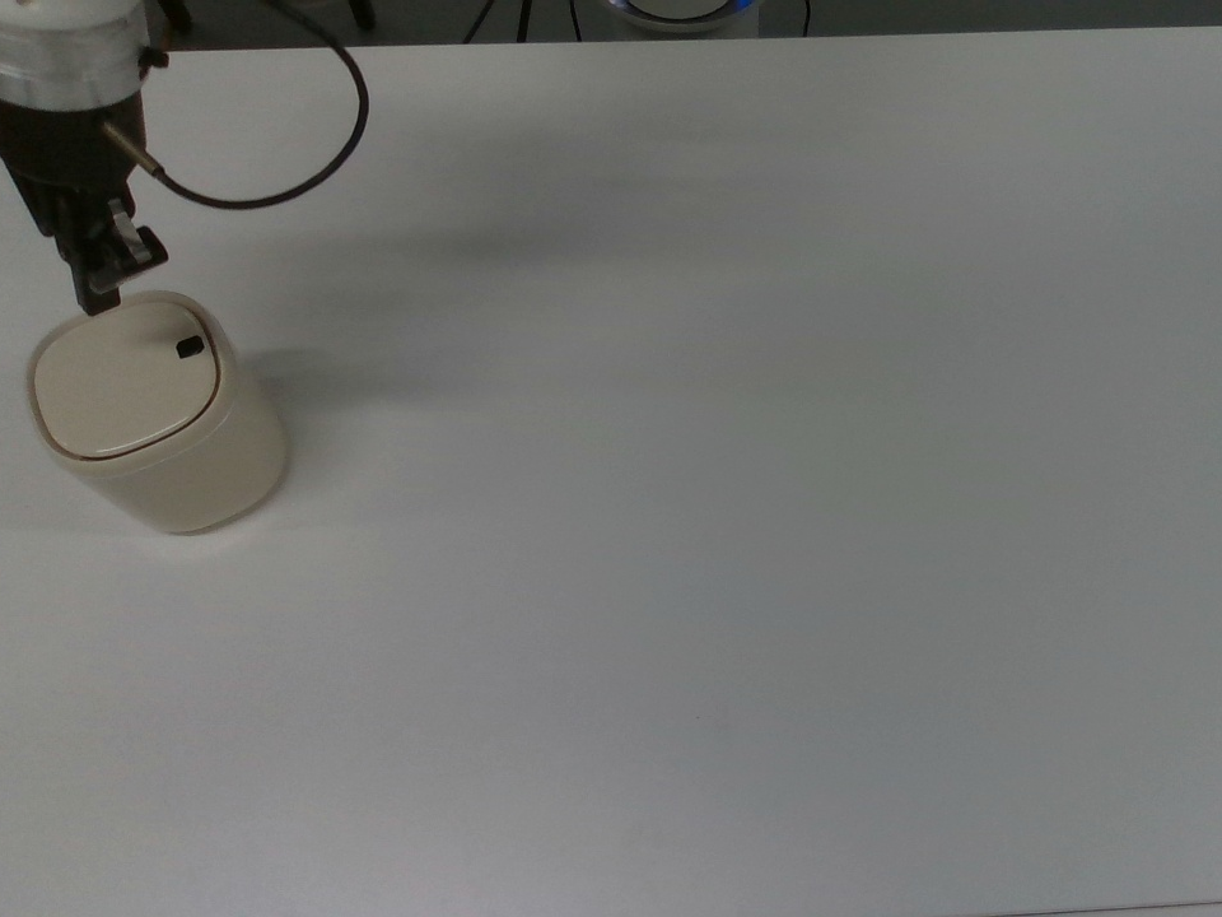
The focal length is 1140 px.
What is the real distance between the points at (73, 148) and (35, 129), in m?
0.018
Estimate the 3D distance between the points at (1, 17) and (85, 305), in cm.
22.5
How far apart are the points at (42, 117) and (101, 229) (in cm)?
8.0
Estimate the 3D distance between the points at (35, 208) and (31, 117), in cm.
12.8
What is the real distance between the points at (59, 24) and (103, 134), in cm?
7.2
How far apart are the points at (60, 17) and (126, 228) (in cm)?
13.6
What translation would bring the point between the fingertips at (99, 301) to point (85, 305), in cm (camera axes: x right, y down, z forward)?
-0.1, 0.4, -1.4
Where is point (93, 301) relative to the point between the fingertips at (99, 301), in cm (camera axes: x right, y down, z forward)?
0.4, 0.2, -1.4
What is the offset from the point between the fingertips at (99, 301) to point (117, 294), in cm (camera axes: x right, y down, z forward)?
1.8, -0.2, -1.1
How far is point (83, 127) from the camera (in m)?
0.588
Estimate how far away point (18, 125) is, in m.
0.579
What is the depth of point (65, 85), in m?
0.558
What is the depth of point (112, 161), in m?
0.613
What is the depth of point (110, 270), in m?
0.654
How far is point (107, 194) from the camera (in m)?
0.625
